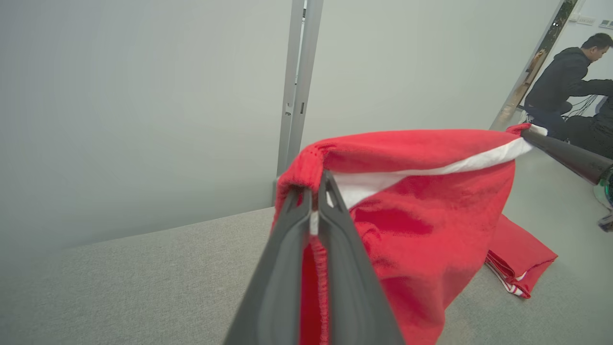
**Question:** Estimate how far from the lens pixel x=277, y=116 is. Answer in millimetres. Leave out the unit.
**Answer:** 669

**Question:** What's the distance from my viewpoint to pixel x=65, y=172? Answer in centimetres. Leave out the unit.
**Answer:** 51.5

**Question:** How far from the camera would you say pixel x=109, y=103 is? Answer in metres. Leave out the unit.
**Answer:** 0.485

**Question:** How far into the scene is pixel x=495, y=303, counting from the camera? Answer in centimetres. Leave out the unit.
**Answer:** 39.6

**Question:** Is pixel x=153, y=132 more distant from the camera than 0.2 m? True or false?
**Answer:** true

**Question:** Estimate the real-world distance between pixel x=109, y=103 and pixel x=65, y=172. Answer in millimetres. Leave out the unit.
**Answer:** 204

